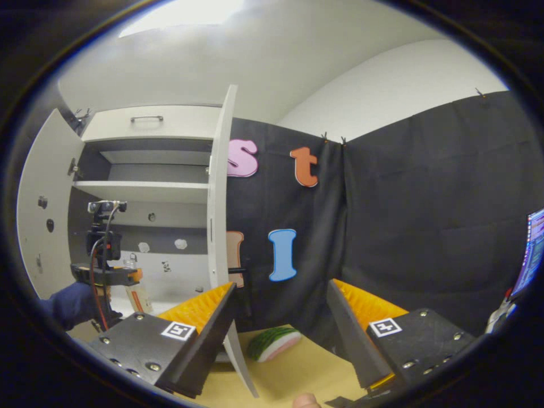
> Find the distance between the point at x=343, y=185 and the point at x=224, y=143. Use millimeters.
948 mm
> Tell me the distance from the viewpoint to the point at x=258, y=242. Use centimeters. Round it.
84 cm
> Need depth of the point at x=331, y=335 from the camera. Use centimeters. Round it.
77 cm
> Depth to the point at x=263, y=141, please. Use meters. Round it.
0.94 m
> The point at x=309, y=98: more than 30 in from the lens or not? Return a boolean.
true
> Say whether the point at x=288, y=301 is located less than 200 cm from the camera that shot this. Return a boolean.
true
